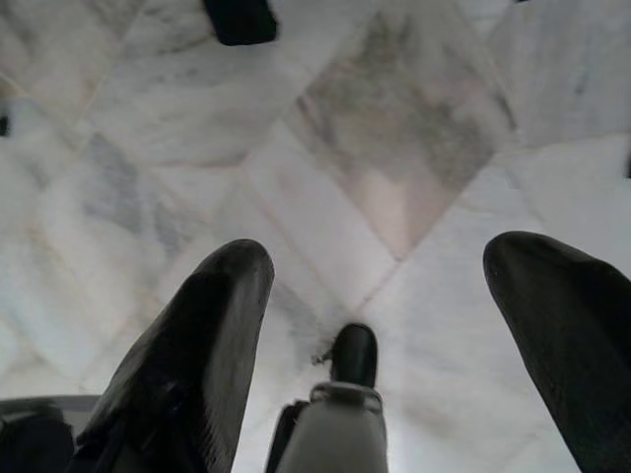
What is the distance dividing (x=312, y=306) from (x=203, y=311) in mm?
604

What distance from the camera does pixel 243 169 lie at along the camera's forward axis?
691mm

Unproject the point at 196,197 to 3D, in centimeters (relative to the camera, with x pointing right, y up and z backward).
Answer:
(-20.8, 5.9, -69.5)

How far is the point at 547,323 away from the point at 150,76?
2.771ft

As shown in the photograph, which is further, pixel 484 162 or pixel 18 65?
pixel 18 65

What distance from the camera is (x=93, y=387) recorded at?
69.1 cm

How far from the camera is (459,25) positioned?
0.673 metres

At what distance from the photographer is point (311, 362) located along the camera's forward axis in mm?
653

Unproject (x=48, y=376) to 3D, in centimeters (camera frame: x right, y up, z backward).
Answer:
(-47.3, -25.7, -70.1)

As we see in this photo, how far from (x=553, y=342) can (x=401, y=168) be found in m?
0.610

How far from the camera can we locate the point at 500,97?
0.660 m

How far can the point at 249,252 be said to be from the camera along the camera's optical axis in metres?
0.092

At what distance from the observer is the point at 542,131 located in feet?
2.137

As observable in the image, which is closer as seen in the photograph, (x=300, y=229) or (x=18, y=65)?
(x=300, y=229)

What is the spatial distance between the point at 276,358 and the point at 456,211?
38.3cm

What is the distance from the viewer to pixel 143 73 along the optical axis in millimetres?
774

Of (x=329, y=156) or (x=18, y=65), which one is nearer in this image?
(x=329, y=156)

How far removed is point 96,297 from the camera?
0.701m

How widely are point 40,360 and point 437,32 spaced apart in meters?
0.898

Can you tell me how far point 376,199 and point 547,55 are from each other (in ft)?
1.221

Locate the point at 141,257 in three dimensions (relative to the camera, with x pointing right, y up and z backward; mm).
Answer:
(-306, -46, -696)
